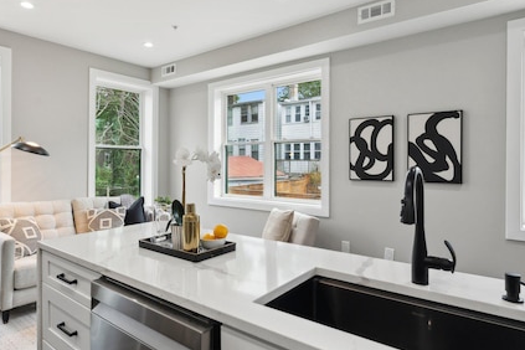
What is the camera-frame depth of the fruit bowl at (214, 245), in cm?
172.8
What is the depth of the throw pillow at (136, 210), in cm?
394.1
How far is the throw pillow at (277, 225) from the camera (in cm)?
336.9
